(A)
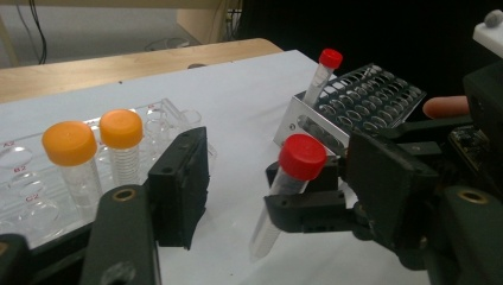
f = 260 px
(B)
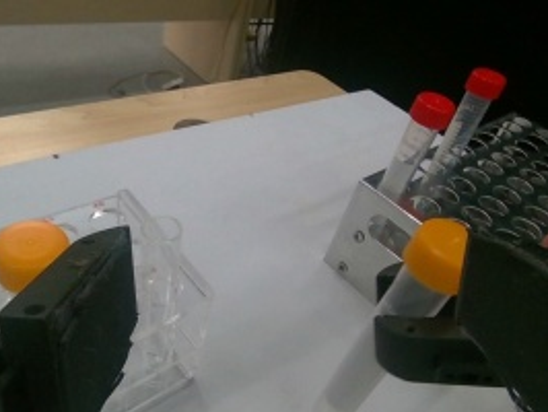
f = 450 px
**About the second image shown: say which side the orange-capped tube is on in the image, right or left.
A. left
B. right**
A

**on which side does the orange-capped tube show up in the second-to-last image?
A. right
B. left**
B

